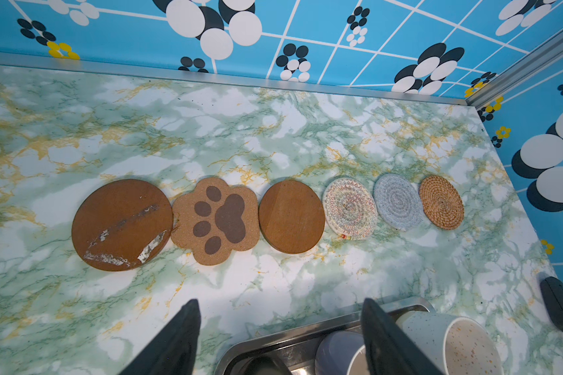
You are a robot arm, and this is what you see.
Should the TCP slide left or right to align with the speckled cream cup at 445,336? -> Right.
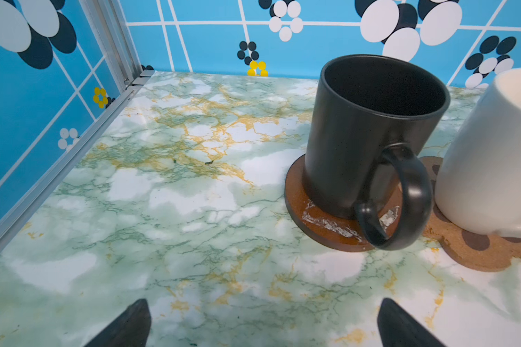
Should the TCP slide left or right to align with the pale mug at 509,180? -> Right.
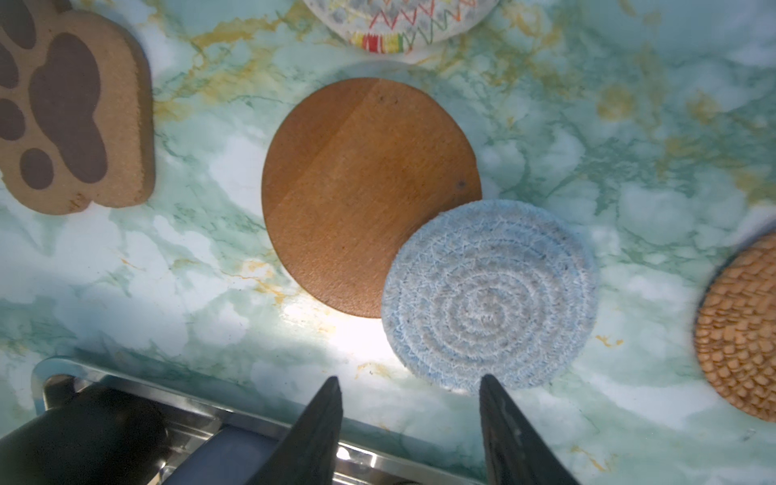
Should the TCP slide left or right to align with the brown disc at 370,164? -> Left.
